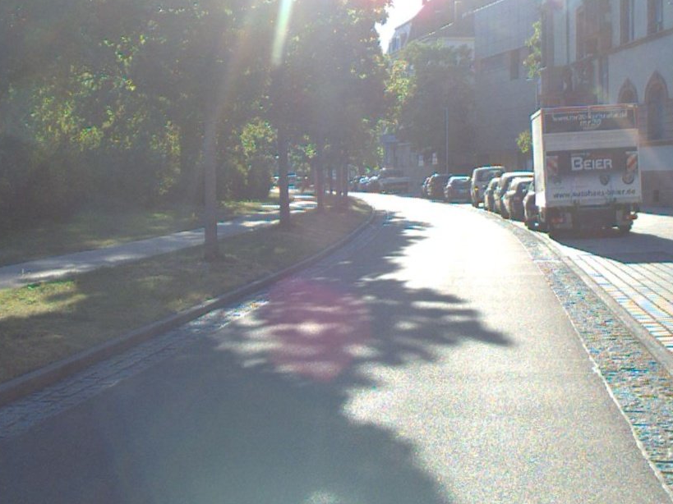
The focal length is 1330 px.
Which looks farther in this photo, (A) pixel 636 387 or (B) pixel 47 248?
(B) pixel 47 248

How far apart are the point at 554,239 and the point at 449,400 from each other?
910 inches

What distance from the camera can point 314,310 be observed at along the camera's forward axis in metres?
15.7

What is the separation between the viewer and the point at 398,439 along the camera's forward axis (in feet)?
25.2

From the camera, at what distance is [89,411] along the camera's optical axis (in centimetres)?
903

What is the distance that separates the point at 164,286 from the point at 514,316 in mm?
5656

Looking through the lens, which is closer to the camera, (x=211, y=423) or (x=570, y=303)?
(x=211, y=423)

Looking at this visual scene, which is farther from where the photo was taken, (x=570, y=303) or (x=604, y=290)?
(x=604, y=290)

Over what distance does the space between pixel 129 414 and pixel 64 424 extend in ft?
1.38

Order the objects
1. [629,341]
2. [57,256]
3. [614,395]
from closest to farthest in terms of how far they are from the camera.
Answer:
[614,395] < [629,341] < [57,256]

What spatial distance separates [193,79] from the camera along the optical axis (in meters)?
22.8

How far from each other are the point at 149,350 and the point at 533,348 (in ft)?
11.8

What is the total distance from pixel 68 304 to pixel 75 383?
5007mm

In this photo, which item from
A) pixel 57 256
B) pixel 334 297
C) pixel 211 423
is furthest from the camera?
pixel 57 256

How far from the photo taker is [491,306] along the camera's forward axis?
15.7 m

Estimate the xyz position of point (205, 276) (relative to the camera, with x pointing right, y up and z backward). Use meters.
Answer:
(-2.01, -0.35, -20.43)

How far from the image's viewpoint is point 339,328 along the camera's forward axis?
44.8 ft

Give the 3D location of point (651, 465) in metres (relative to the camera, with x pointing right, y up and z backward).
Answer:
(1.66, -1.07, -7.09)

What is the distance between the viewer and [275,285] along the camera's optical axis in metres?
20.7

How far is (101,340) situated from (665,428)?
5921 millimetres

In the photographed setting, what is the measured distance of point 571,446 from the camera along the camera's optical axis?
759cm

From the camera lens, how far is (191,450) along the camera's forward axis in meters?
7.48

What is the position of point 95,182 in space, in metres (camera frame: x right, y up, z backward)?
(-7.74, 2.12, -42.59)
